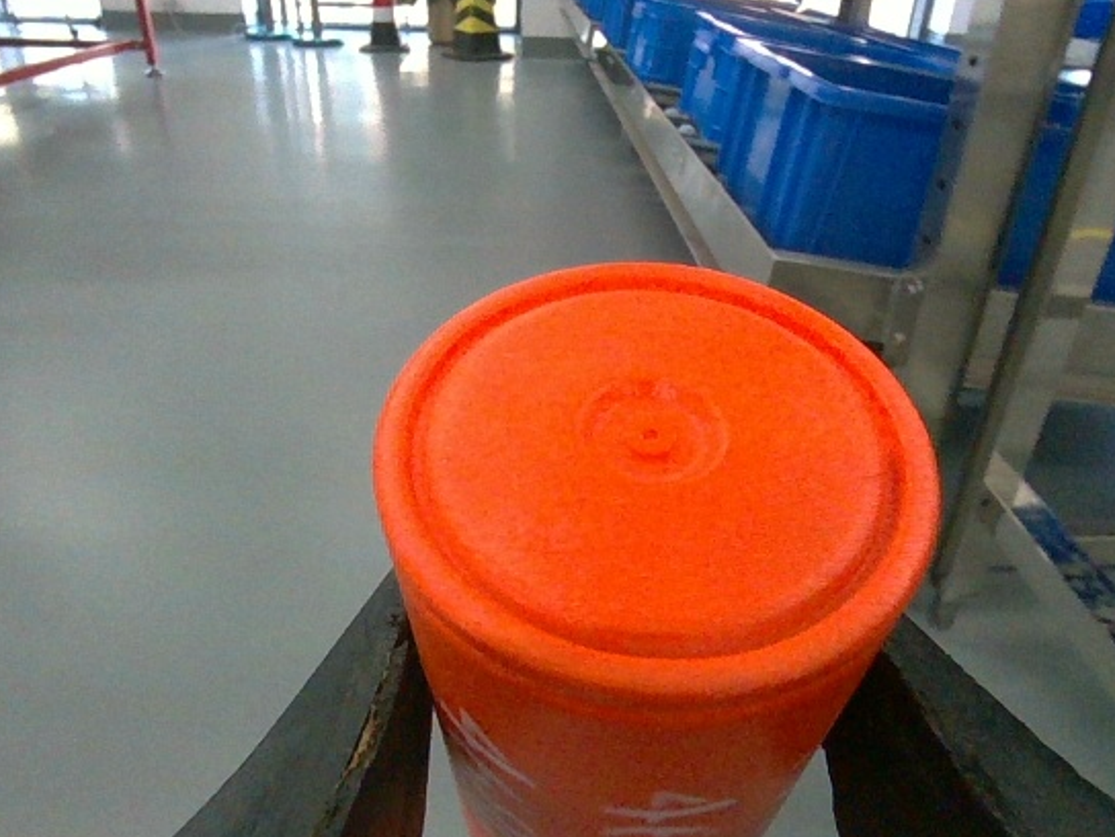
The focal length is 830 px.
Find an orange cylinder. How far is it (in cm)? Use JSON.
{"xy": [658, 485], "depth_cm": 6.6}
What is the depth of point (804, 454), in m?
0.07
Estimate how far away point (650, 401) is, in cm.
7.0
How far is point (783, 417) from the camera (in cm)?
6.9
